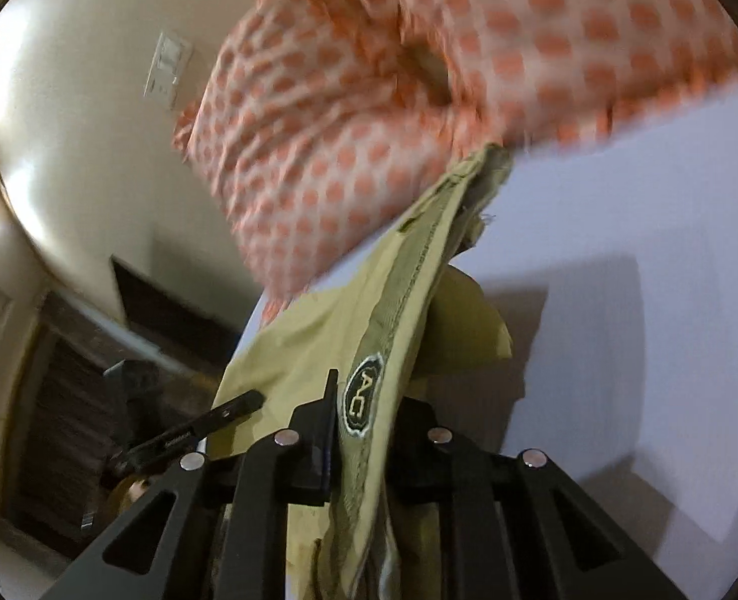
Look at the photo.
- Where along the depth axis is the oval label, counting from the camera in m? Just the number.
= 0.084
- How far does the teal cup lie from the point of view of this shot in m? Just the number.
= not in this picture
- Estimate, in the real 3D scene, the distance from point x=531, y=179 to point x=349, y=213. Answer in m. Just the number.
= 0.213
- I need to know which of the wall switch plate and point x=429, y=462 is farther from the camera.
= wall switch plate
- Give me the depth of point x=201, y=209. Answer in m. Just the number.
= 0.707
